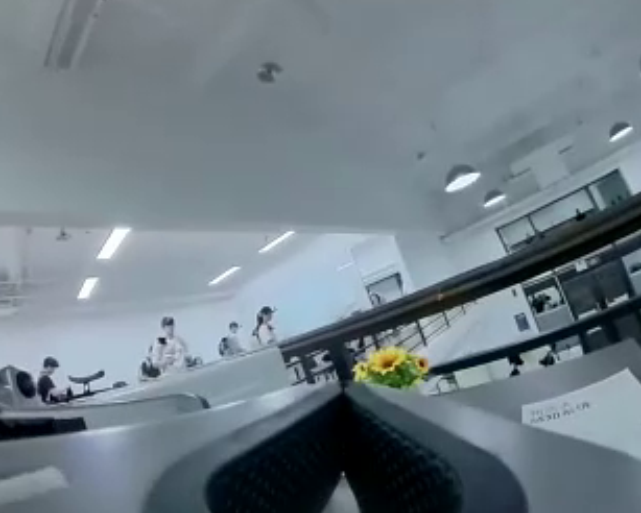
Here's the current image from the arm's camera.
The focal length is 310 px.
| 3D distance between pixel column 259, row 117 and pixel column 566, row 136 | 5.24 metres |
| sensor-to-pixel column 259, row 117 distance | 3.52 metres |
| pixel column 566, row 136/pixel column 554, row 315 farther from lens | pixel column 554, row 315 |
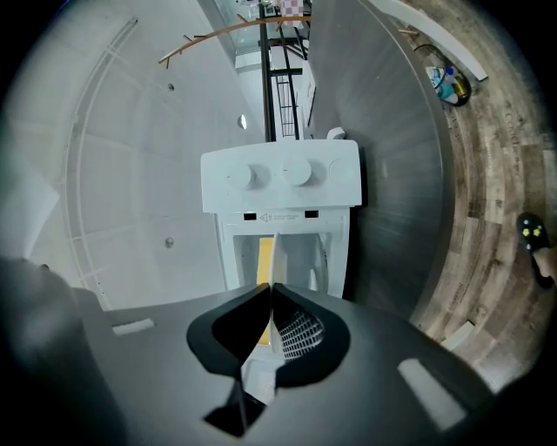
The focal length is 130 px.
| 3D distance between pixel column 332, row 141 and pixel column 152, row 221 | 3.28 metres |
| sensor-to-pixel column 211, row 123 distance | 3.76 metres |
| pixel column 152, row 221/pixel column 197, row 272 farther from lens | pixel column 197, row 272 |
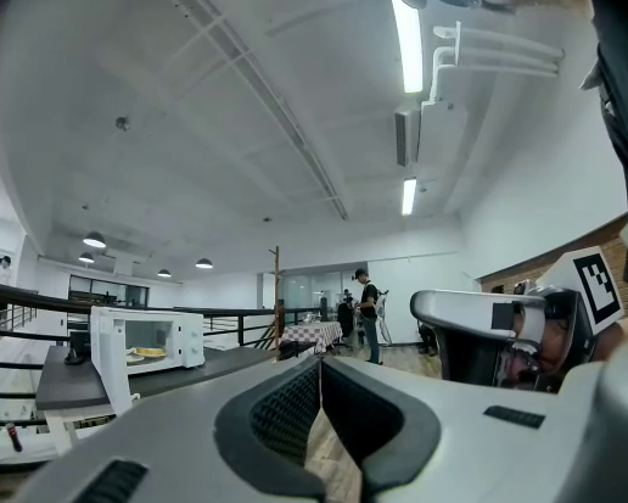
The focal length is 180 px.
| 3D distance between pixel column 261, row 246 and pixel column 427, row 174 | 4.75 metres |
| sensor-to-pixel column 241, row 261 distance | 5.71 metres |
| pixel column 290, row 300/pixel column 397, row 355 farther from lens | pixel column 290, row 300 |
